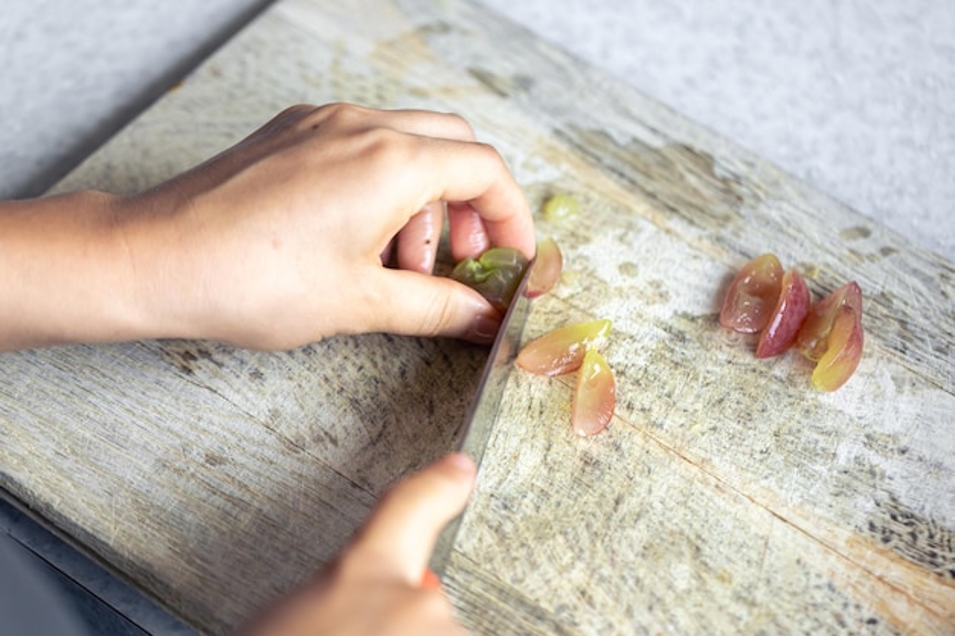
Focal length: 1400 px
What's the camera depth reading for the knife (cm)? Answer: About 37.9 cm.
Can you tell how far the green grape at (493, 275) is from the camera (cm)? Answer: About 40.0 cm.
the juicy grape slice at (563, 348) how wide
In cm, please. Answer: About 1.2 cm.
How long is the juicy grape slice at (563, 348) in reality (cm)? Answer: About 2.7 cm.
So how far away from us is the juicy grape slice at (563, 348) in this picture (cm)? Answer: About 39.8 cm.
What width must the gripper clear to close on the green grape at (493, 275) (cm)? Answer: About 2.0 cm.
